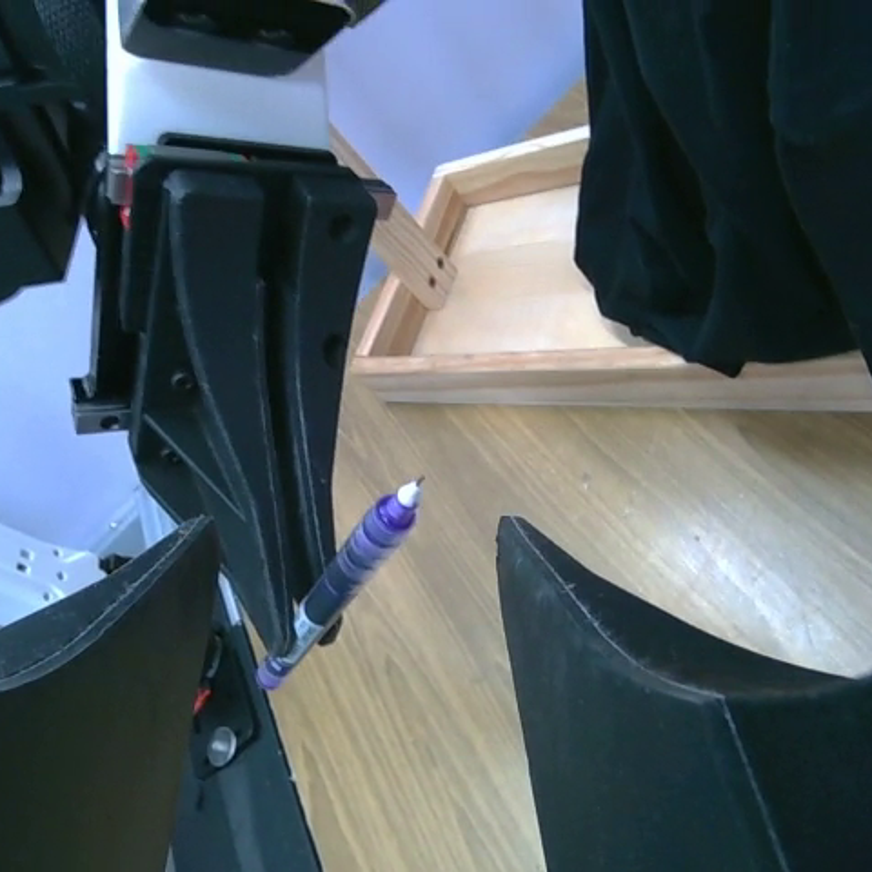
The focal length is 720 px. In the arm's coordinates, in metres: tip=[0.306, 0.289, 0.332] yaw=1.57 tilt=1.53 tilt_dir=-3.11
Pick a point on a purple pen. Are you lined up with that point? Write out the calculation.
Purple pen: pixel (389, 518)
Spot straight below the gripper: (355, 534)
Error right in the image ≈ 0.012 m
Error up in the image ≈ -0.003 m
Image right, in the arm's axes = (cos(yaw), sin(yaw)) = (cos(1.57), sin(1.57)) = (0.001, 1.000)
Image up, in the arm's axes = (-sin(yaw), cos(yaw)) = (-1.000, 0.001)
Move = error right * image right + error up * image up = 0.012 * (0.001, 1.000) + (-0.003) * (-1.000, 0.001) = (0.003, 0.012) m
Goal = tip + move = (0.306, 0.289) + (0.003, 0.012) = (0.309, 0.301) m
Length of the move = sqrt(0.003^2 + 0.012^2) = 0.012 m
Lined up (within 0.02 m)? 0.012 < 0.02, so yes
